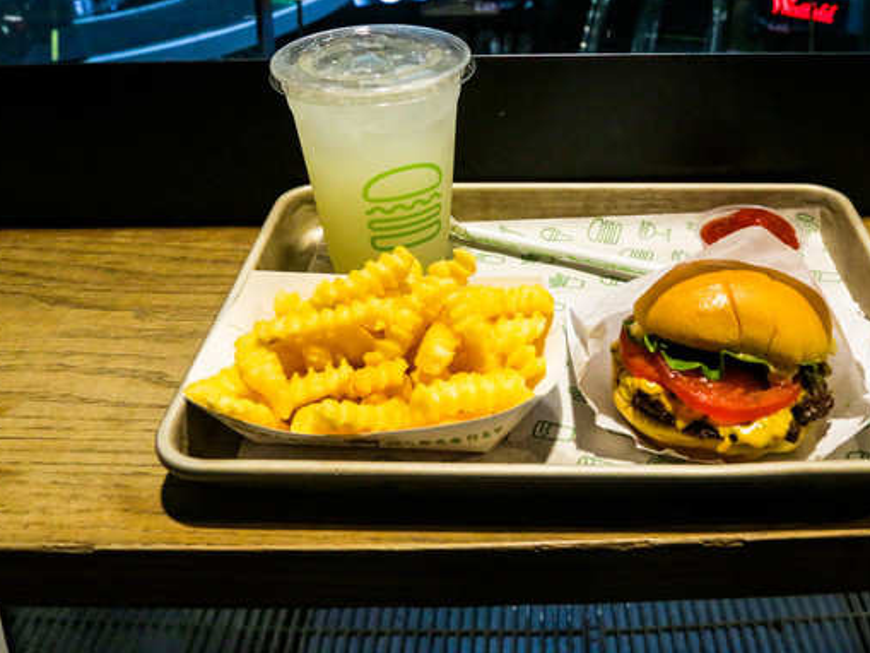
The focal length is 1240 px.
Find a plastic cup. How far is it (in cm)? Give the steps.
Pixel: (376, 134)
Endpoints: (364, 26), (390, 248)
Span in the image = sqrt((390 - 364)^2 + (248 - 26)^2) = 224 px
Real span ≈ 10.0 cm
Depth = focal length * real span / span in the image = 1240 * 10.0 / 224 = 55.4 cm
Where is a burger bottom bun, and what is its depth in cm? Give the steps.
Pixel: (705, 445)
Endpoints: (616, 407), (809, 452)
Span in the image = sqrt((809 - 616)^2 + (452 - 407)^2) = 198 px
Real span ≈ 7.8 cm
Depth = focal length * real span / span in the image = 1240 * 7.8 / 198 = 48.8 cm
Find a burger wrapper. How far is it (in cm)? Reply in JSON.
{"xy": [742, 252], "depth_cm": 55.7}
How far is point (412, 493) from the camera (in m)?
0.473
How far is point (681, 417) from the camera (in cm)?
48.7
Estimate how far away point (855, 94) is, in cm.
66.7
